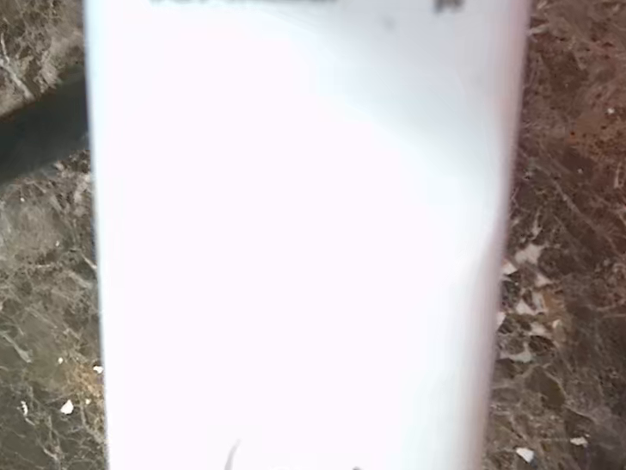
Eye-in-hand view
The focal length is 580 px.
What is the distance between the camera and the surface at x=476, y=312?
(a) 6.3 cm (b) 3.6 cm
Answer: (a)
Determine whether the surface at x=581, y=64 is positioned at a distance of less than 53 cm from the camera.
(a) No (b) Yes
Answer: (b)
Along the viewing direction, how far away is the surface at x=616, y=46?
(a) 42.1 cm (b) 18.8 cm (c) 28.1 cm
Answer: (c)
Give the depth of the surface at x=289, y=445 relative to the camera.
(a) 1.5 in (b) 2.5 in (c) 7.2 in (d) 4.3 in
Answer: (b)
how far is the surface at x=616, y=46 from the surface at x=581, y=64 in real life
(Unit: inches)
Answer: 0.6 in
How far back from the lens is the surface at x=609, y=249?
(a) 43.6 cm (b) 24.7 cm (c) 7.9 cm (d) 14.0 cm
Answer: (b)
